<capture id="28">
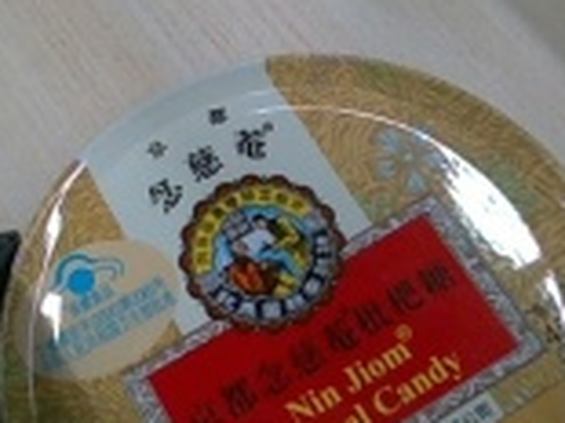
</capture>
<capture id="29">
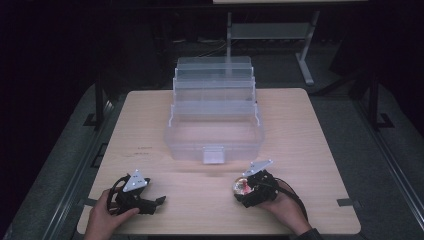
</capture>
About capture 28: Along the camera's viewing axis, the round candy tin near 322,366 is 72 mm out.
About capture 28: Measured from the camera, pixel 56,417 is 70 mm away.
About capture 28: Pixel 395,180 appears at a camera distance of 78 mm.
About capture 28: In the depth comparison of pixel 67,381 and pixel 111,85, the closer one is pixel 67,381.
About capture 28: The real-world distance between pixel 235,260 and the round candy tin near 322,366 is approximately 13 mm.
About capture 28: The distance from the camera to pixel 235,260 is 75 mm.
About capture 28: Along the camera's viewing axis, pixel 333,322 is 74 mm out.
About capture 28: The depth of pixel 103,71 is 123 mm.
